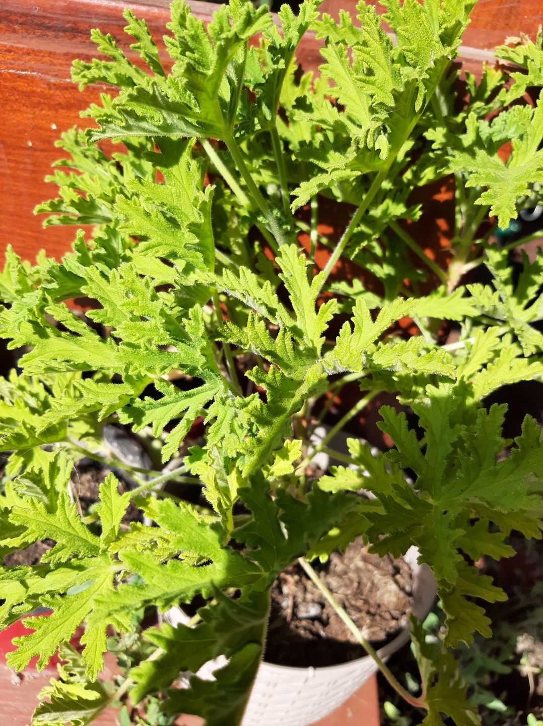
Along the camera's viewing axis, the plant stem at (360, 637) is 43 cm out.
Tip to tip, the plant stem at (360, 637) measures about 10 cm.
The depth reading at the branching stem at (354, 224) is 41 cm.
